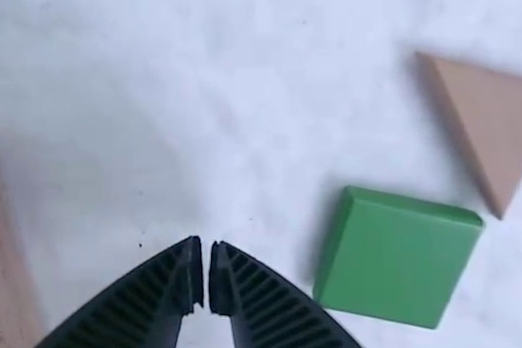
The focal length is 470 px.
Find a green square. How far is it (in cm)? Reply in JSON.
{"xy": [395, 255], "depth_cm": 12.6}
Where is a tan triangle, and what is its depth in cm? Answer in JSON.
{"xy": [494, 121], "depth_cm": 11.4}
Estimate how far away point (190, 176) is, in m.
0.129
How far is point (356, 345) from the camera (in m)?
0.088
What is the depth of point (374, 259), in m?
0.127
